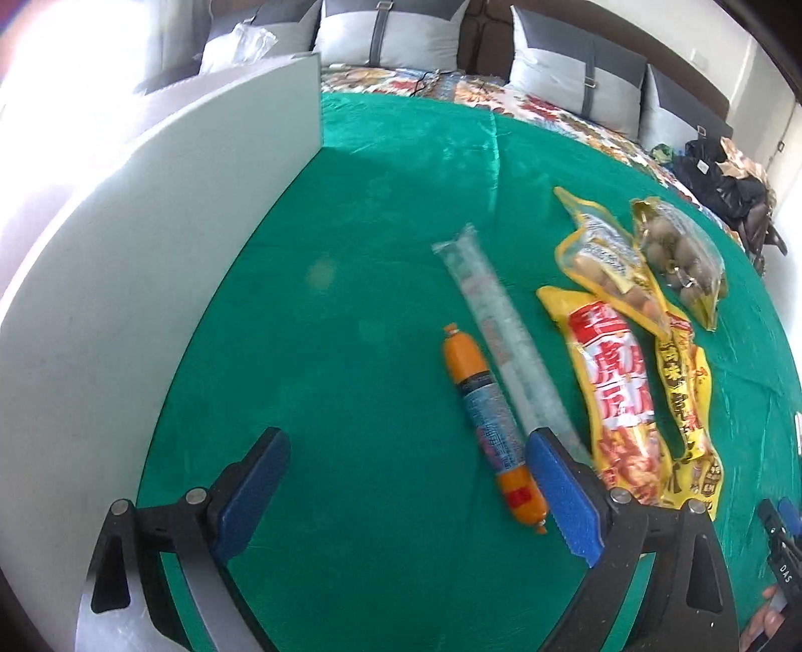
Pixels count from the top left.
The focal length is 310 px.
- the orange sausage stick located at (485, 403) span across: 1.7 centimetres.
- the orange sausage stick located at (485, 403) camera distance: 12.4 centimetres.
